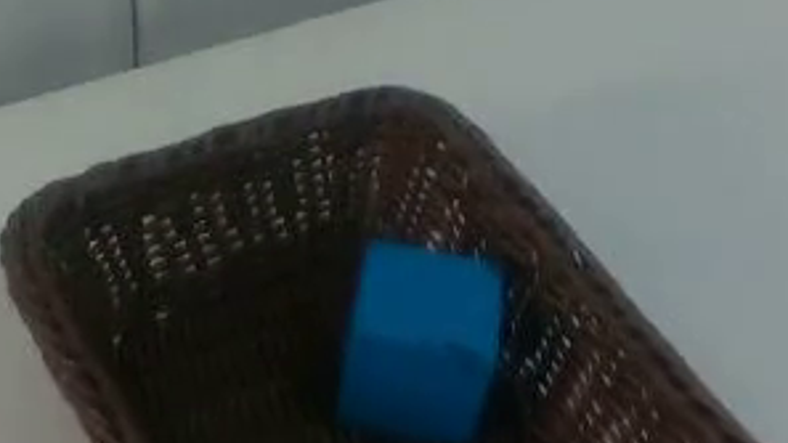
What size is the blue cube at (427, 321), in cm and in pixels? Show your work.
Actual size ≈ 6.7 cm
Edge pixels: (405, 437), (440, 255)
Size in the image = √((440 − 405)² + (437 − 255)²) = 185 px
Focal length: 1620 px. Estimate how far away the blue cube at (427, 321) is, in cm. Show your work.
Distance = focal length × actual size ÷ size in the image = 1620 × 6.7 ÷ 185 = 58.7 cm
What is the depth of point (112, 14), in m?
0.782
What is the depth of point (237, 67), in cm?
77.2
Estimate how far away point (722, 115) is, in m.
0.745
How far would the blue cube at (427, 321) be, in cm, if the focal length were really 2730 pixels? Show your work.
Distance = focal length × actual size ÷ size in the image = 2730 × 6.7 ÷ 185 = 98.9 cm
